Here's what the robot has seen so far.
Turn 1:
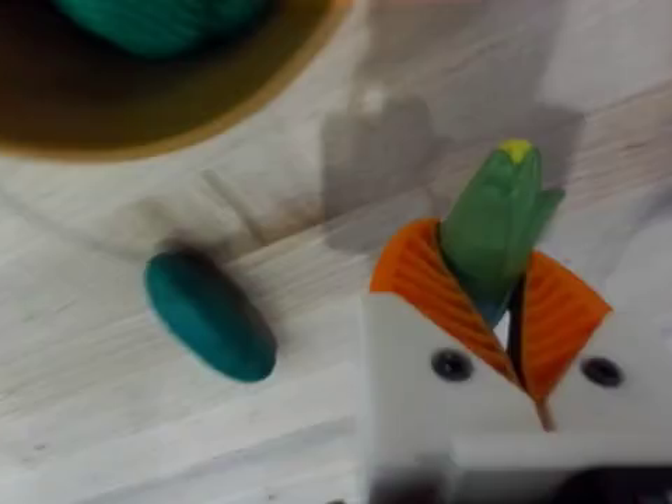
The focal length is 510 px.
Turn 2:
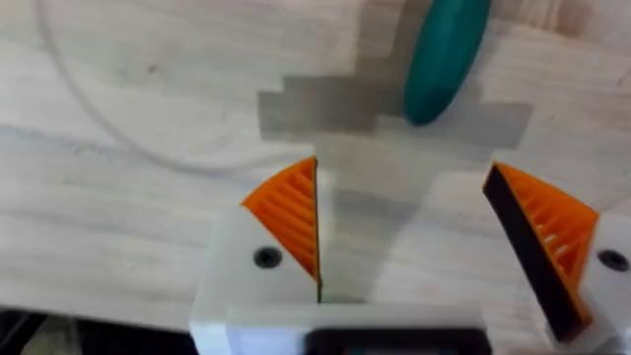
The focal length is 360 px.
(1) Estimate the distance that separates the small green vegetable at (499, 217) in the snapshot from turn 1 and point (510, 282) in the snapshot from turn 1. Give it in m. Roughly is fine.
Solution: Best guess: 0.02 metres.
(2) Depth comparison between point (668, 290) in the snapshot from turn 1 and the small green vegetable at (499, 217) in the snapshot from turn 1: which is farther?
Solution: That's point (668, 290) in the snapshot from turn 1.
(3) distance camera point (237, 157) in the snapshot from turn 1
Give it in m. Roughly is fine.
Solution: Somewhere near 0.22 metres.
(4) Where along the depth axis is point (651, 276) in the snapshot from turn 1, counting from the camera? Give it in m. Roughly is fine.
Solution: Around 0.25 metres.
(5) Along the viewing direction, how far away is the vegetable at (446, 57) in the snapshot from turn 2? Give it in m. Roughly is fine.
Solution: I'd estimate 0.20 metres.
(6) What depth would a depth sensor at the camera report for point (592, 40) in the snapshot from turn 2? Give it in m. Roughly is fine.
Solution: 0.22 metres from the camera.
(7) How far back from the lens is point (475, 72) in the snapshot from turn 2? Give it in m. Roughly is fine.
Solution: I'd say 0.23 metres.
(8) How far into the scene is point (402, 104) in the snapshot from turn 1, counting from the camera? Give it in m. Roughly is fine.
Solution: Roughly 0.20 metres.
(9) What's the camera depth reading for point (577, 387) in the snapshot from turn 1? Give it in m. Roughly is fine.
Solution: The depth is 0.11 metres.
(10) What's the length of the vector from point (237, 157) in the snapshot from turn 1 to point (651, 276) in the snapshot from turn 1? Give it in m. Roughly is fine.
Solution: approx 0.21 metres
